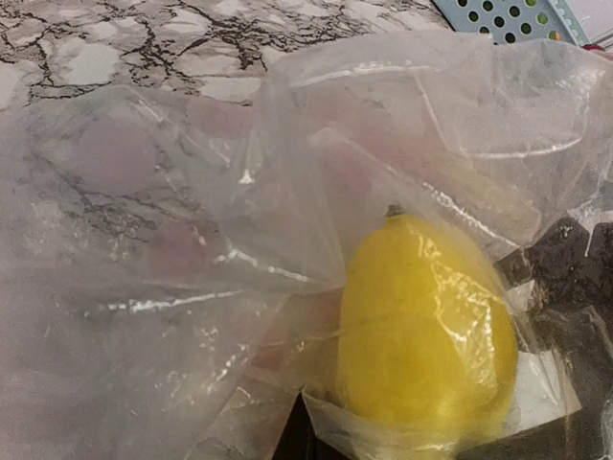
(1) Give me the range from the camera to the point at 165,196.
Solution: Approximately 99 millimeters.
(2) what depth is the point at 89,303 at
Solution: Close to 82 millimeters.
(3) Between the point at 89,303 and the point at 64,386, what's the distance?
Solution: Approximately 29 millimeters.
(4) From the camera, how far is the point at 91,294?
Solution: 83 millimeters.
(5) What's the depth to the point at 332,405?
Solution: Maybe 81 millimeters.
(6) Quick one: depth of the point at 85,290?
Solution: I'd estimate 82 millimeters.
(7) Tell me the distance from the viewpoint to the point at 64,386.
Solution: About 73 millimeters.
